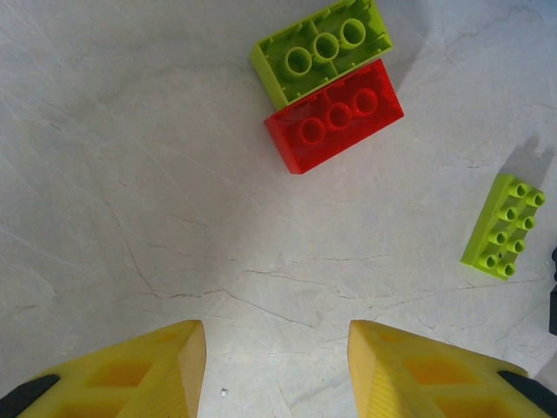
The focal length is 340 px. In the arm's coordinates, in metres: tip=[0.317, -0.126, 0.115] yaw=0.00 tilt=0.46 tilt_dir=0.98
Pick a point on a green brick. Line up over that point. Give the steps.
Green brick: at (318, 50)
Spot straight below the gripper: (227, 262)
Offset right in the image ≈ 0.045 m
Offset up in the image ≈ 0.109 m
Image right, in the arm's axes = (cos(yaw), sin(yaw)) = (cos(0.00), sin(0.00)) = (1.000, 0.000)
Image up, in the arm's axes = (-sin(yaw), cos(yaw)) = (0.000, 1.000)
Move = offset right · image right + offset up · image up = 0.045 · (1.000, 0.000) + 0.109 · (0.000, 1.000) = (0.045, 0.109) m
New position = tip + move = (0.317, -0.126) + (0.045, 0.109) = (0.362, -0.017) m
Distance to move = √(0.045² + 0.109²) = 0.118 m
Lined up already (within 0.02 m)? 0.118 ≥ 0.02, so no
